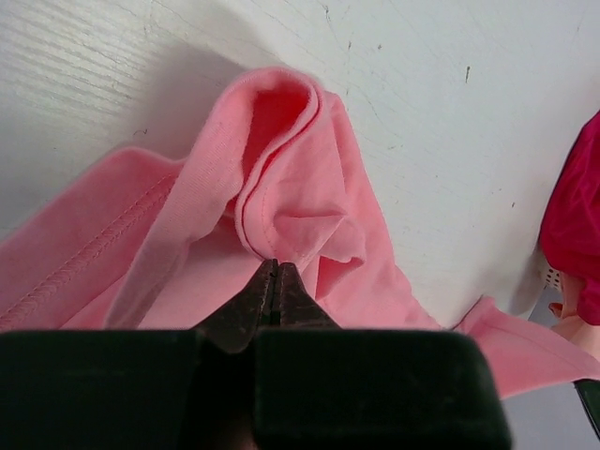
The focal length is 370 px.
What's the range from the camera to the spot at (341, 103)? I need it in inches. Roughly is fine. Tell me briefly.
The z-distance from the camera to the spot at (341, 103) is 6 inches.

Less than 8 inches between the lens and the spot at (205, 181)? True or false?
true

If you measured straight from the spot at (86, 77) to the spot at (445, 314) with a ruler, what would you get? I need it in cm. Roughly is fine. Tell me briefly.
distance from the spot at (86, 77) to the spot at (445, 314) is roughly 37 centimetres

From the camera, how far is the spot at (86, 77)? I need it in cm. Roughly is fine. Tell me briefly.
The spot at (86, 77) sits 10 centimetres from the camera.

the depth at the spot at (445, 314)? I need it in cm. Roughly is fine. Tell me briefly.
The spot at (445, 314) sits 37 centimetres from the camera.

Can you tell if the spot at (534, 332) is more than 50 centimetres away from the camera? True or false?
false

